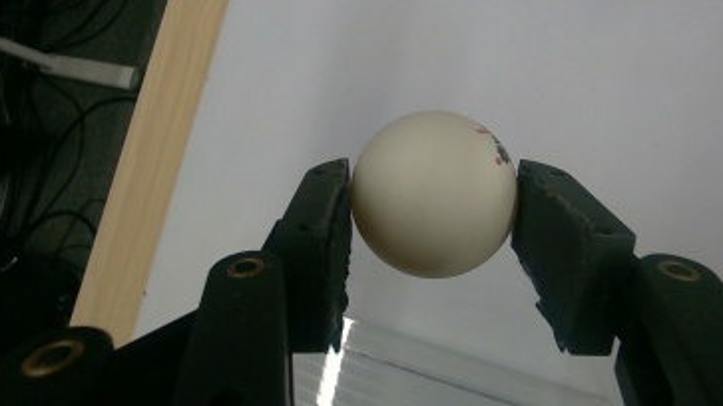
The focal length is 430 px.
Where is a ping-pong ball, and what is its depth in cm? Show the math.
Position in the image: (433, 202)
Opposite edges: (351, 195), (514, 195)
Size in the image = 514 - 351 = 163 px
Physical size ~ 3.3 cm
Depth = focal length * physical size / size in the image = 430 * 3.3 / 163 = 8.7 cm
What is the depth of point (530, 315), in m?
0.30
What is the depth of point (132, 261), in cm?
41.3
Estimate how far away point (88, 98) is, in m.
1.42
